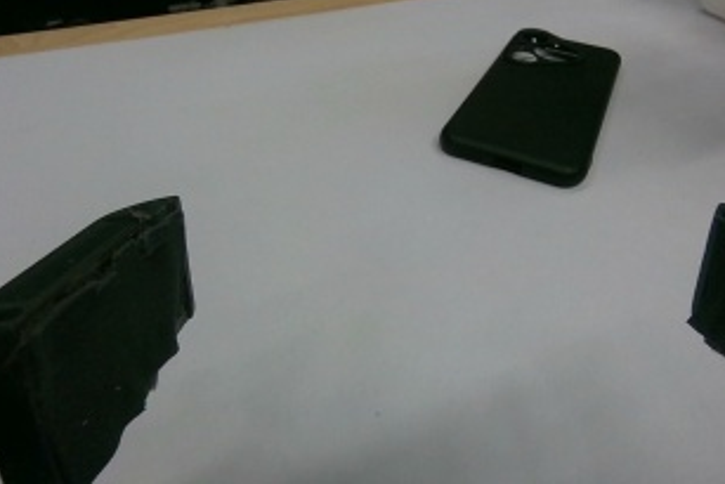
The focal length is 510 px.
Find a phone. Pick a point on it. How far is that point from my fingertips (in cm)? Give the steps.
Where the fingertips would meet: pixel (438, 235), depth ≈ 11.4 cm
Phone: pixel (525, 123), depth ≈ 27.9 cm
Ahead = object depth − fingertip depth = 27.9 − 11.4 = 16.5 cm
Right of the fingertips ≈ 6.1 cm
Down from the fingertips ≈ -5.0 cm
Total distance = √(ahead² + right² + down²) = √(16.5² + 6.1² + (-5.0)²) = 18.3 cm
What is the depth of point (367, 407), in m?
0.16
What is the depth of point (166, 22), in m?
0.45
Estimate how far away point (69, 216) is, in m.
0.23
